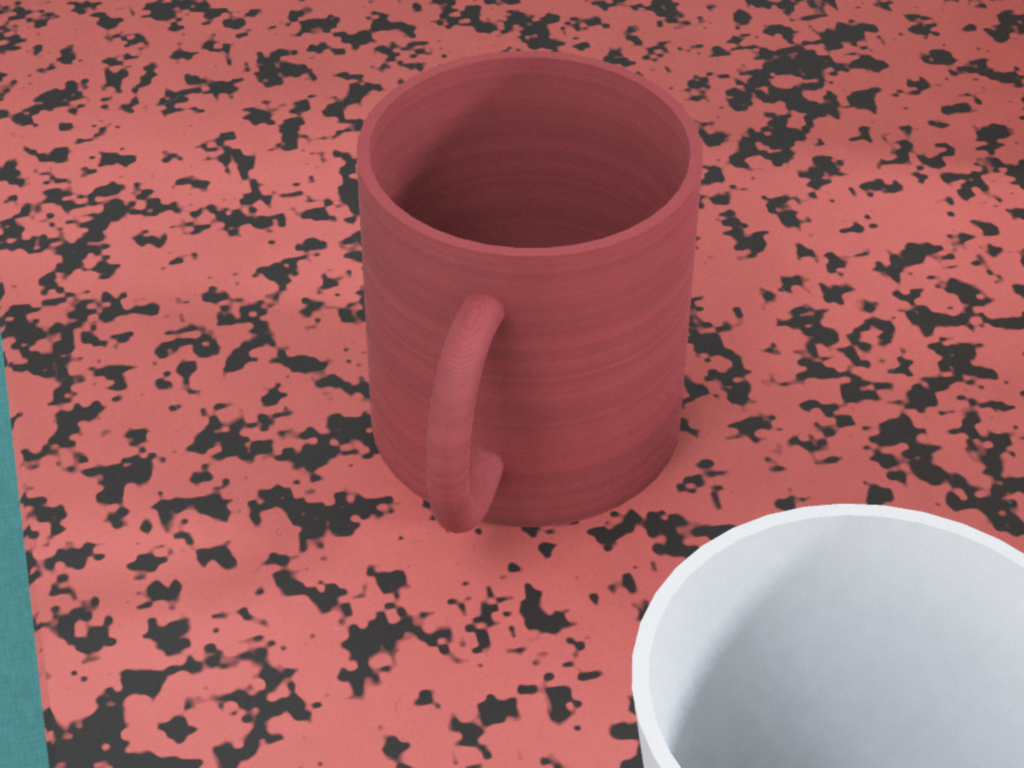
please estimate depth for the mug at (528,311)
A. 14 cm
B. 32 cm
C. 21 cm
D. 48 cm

D

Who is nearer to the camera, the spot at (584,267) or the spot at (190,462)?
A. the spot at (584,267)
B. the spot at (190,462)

A

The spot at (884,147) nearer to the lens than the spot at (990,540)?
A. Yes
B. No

B

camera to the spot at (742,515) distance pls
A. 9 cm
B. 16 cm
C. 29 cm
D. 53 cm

D

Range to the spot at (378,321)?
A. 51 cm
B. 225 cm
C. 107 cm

A

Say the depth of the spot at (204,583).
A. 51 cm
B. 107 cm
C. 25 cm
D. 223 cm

A

